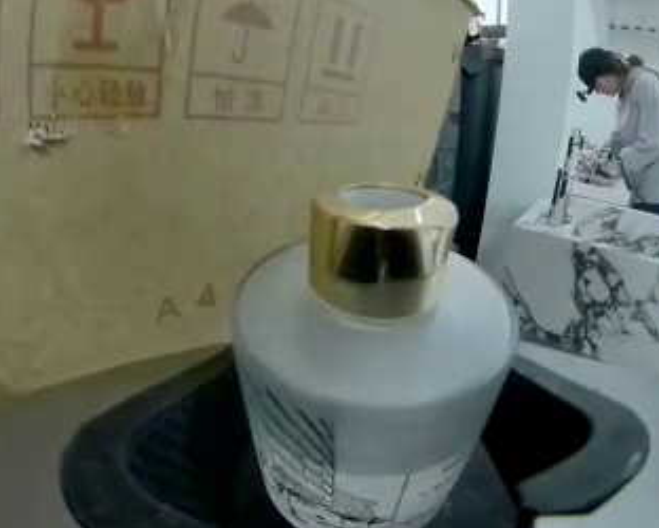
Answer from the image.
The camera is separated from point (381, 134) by 21.4 cm.
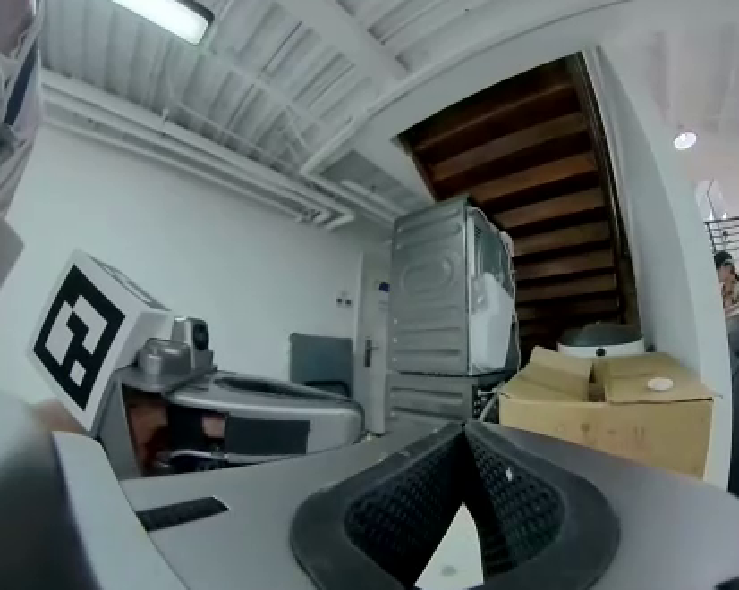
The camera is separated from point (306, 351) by 246.0 cm.
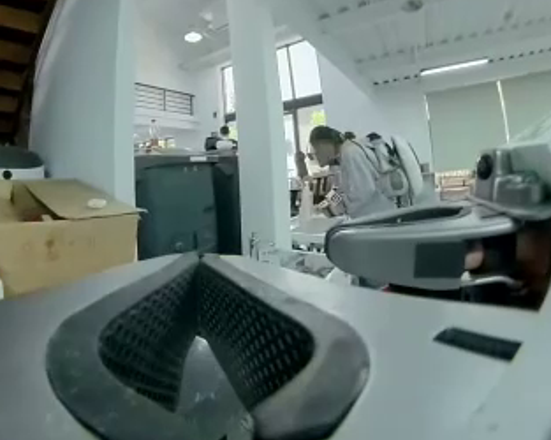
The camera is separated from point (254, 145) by 155.8 cm.
